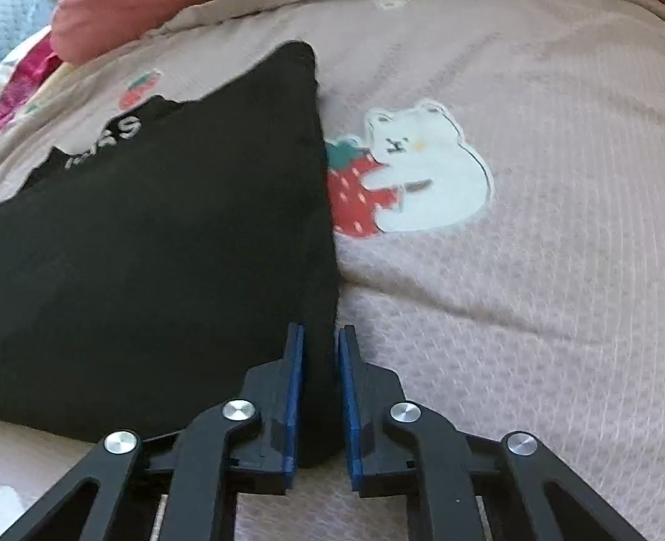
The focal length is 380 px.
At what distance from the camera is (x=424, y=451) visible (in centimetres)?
6.7

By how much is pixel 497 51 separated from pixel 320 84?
4.61 inches

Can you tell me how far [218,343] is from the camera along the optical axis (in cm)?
12.9

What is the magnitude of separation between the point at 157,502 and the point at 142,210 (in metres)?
0.15

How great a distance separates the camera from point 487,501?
6.7 cm

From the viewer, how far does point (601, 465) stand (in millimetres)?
76

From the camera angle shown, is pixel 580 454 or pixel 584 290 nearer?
pixel 580 454

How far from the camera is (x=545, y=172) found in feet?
0.46

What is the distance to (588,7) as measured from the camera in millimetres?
194

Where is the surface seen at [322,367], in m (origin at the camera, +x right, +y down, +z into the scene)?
(-0.003, 0.029, 0.112)

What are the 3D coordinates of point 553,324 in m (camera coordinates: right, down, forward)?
(0.070, 0.018, 0.106)

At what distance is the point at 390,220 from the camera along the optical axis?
15.1 centimetres

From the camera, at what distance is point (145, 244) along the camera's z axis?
165 mm

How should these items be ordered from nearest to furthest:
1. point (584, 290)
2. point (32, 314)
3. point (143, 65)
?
point (584, 290) < point (32, 314) < point (143, 65)

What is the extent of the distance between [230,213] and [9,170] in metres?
0.46

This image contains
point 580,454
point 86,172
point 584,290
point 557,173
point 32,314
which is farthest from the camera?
point 86,172

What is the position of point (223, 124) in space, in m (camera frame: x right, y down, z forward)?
(-0.061, -0.081, 0.197)

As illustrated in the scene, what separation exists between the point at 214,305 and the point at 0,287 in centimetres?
18.3

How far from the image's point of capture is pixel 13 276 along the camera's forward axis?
186 millimetres

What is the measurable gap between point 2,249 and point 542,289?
13.47 inches

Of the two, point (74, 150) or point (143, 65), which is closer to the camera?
point (74, 150)

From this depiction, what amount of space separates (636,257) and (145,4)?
564mm

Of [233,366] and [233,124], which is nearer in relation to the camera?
[233,366]
